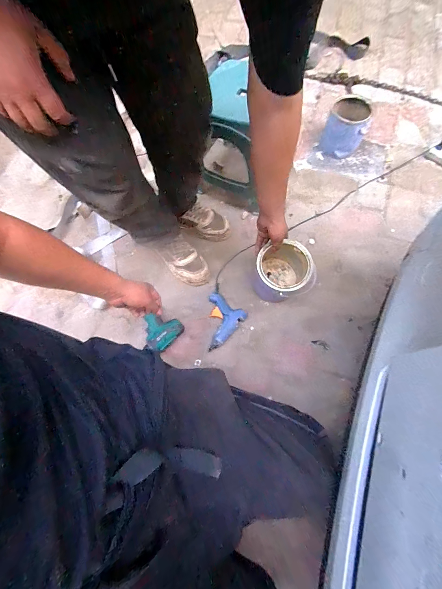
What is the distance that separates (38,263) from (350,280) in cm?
86.3

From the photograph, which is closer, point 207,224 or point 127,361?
point 127,361

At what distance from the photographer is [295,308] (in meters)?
0.868

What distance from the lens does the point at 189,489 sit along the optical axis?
390 mm

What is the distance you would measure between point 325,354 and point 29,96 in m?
0.862

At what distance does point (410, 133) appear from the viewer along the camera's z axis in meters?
1.095

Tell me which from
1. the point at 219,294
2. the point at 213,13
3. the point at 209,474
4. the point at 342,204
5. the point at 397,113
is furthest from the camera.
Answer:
the point at 213,13

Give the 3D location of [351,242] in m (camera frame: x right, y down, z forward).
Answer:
(0.463, -0.186, 0.940)

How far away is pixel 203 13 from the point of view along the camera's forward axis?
5.347ft

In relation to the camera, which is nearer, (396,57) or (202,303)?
(202,303)

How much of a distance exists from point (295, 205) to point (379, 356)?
2.292ft

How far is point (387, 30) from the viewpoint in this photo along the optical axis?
4.229 ft

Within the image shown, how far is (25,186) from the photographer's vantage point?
1176 millimetres

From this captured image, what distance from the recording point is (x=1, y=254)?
364 mm

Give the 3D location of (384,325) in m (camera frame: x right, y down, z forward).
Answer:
(0.323, 0.060, 0.520)

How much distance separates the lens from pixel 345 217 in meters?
0.978

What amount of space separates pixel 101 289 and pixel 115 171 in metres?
0.233

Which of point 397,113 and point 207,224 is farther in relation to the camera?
point 397,113

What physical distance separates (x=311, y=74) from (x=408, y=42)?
0.496 meters

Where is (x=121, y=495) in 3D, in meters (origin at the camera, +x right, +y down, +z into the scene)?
(-0.118, 0.238, 0.313)

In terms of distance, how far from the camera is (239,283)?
0.925 meters

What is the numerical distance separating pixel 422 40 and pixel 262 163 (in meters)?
1.407

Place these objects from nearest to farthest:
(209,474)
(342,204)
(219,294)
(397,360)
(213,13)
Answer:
(209,474)
(397,360)
(219,294)
(342,204)
(213,13)
